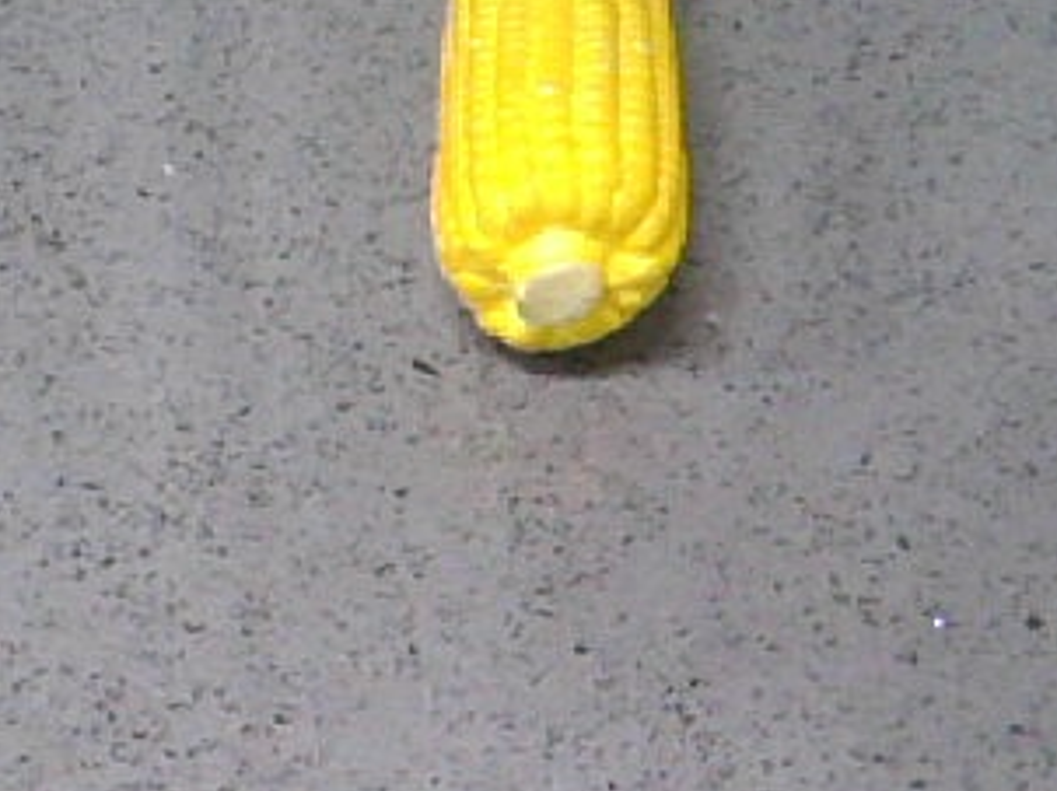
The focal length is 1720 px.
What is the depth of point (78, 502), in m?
0.33
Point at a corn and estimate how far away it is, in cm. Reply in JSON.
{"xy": [561, 173], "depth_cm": 31.7}
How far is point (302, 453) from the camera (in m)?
0.34
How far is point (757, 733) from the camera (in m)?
0.30
